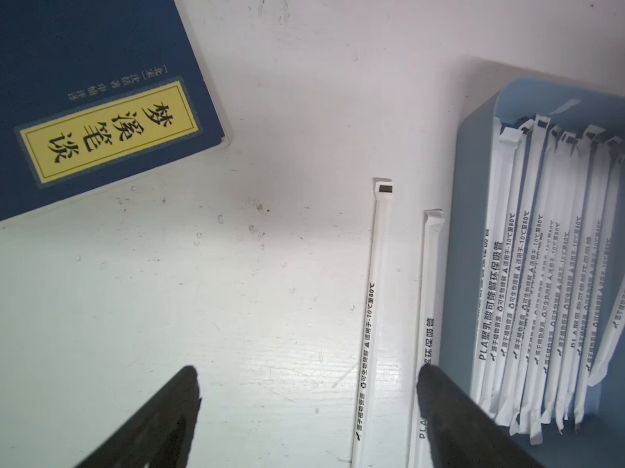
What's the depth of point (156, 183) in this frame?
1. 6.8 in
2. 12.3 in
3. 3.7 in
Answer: 1.
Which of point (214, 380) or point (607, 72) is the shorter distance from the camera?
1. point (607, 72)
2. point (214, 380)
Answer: 2.
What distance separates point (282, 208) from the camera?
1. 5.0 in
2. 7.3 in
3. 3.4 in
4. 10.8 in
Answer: 2.
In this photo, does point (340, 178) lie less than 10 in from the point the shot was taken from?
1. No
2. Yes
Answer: 2.
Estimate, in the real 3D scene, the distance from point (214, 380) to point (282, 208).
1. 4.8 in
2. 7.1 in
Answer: 1.
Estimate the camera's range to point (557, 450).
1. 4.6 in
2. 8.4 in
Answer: 2.
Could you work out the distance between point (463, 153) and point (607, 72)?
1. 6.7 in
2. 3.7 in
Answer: 1.
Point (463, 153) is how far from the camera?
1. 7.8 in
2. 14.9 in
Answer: 1.
